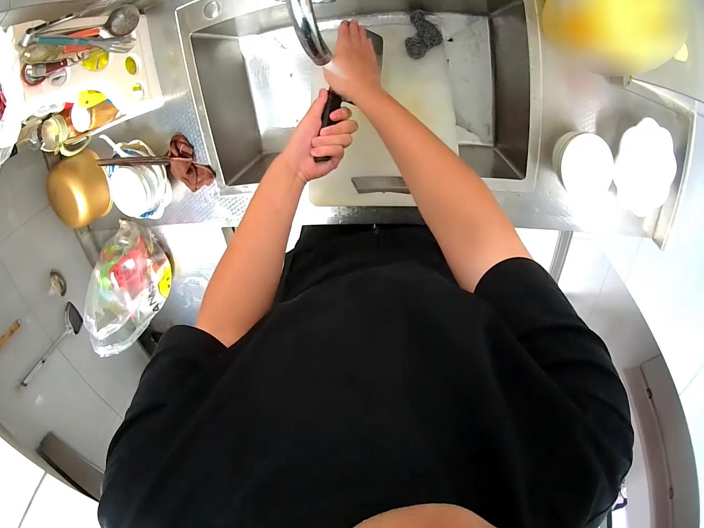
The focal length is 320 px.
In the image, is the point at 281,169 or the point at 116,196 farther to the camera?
the point at 116,196

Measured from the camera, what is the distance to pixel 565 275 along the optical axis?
10.29 m

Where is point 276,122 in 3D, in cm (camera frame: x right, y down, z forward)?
(-17.9, -35.2, 71.7)

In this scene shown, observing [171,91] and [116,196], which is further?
[116,196]

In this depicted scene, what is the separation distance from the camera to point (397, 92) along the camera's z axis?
0.56m

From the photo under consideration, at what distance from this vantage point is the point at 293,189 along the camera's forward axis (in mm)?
450

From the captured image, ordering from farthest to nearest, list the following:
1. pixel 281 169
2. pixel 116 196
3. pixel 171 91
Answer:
pixel 116 196, pixel 171 91, pixel 281 169

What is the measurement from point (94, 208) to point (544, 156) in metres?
1.10

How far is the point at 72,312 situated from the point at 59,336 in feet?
0.34

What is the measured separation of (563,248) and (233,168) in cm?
152.9

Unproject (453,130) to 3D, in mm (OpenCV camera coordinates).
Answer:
(201, -255, 556)

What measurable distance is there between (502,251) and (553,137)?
0.37m

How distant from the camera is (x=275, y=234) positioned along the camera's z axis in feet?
1.40

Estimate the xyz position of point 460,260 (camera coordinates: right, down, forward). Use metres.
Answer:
(0.127, -0.004, 0.357)

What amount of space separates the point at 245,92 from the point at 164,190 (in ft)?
1.05

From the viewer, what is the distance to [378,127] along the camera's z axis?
43.1cm

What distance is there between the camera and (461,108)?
694 millimetres

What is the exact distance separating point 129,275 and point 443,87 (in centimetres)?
85.4

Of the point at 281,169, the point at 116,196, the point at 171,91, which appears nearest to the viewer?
the point at 281,169

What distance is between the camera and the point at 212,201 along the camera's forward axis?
0.68 meters

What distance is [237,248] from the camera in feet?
1.36

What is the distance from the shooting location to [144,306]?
74.0cm
